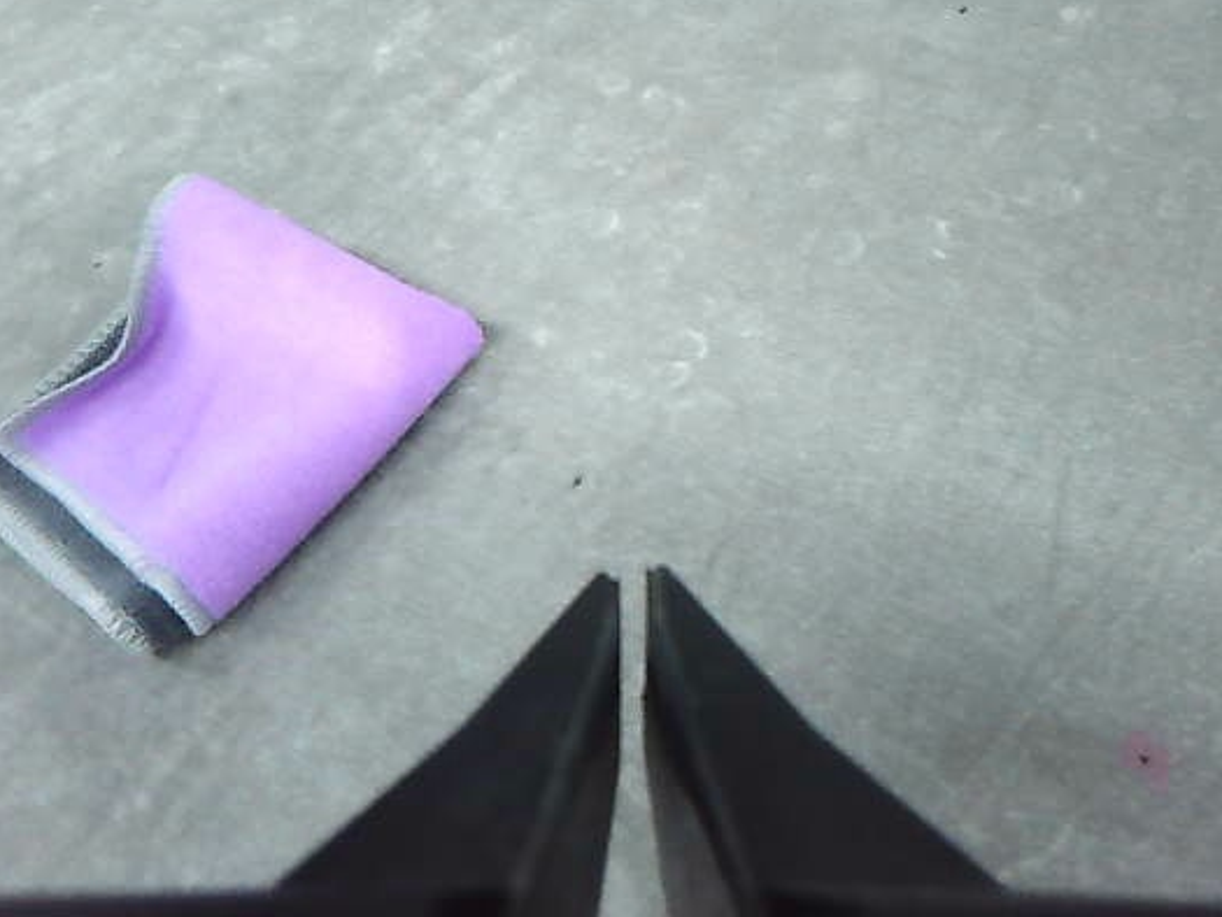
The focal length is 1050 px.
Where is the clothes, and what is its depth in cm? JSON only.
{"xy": [226, 410], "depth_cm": 31.6}
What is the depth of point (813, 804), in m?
0.08
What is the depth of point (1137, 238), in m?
0.33
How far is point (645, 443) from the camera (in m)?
0.31
